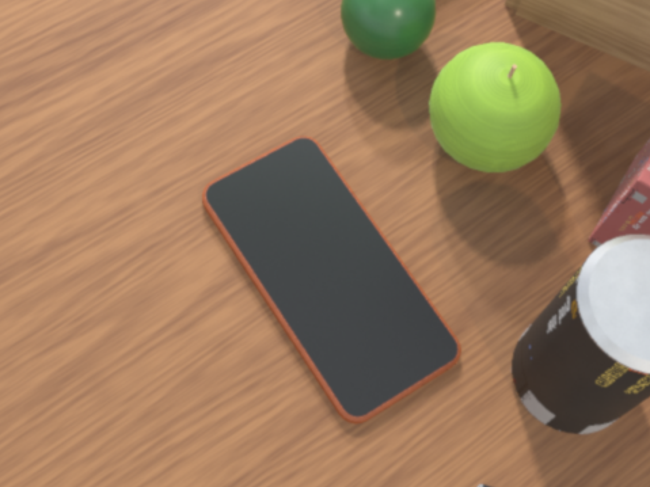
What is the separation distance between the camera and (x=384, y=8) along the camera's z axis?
617 millimetres

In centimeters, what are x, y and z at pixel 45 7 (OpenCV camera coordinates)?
(-17.0, -14.3, 65.5)

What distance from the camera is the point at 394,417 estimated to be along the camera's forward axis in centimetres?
57.8

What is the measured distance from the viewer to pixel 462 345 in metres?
0.598

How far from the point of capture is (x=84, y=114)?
62.9cm

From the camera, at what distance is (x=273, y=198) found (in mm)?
611

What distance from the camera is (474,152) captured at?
59.9 centimetres

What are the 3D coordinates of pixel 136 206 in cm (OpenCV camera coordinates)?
(-10.6, -2.1, 61.0)

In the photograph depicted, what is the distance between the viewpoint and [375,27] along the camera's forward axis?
2.040ft

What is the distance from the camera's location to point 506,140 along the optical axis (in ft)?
1.935

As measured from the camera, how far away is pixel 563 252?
62.6cm

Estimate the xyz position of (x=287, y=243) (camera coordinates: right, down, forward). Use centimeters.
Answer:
(-2.1, 0.0, 60.2)
